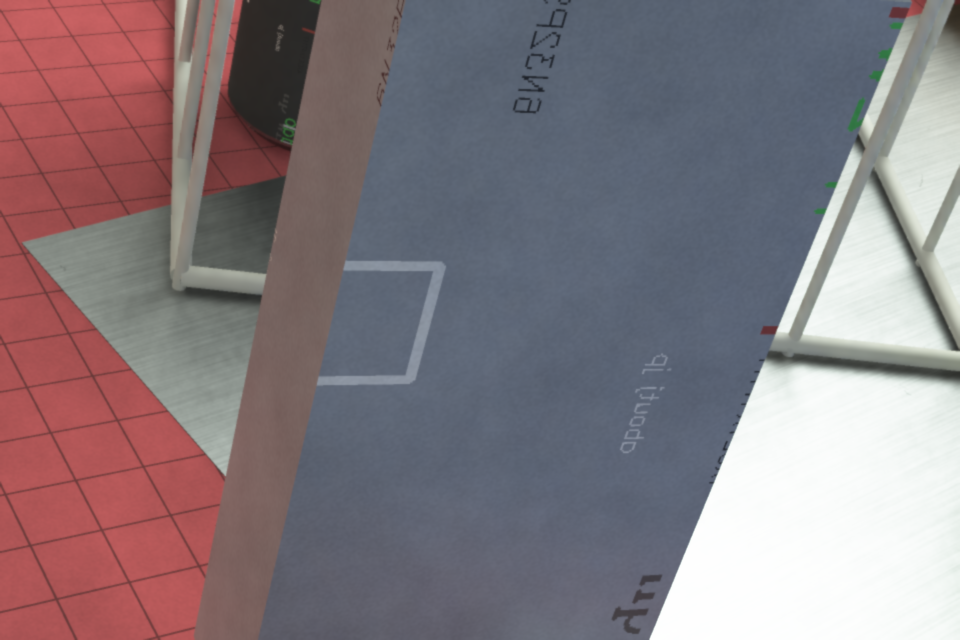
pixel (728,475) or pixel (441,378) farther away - Pixel (728,475).
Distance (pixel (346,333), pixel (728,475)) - 19.7 cm.
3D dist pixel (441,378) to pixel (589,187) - 4.3 cm.
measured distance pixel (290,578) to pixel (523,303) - 6.9 cm.
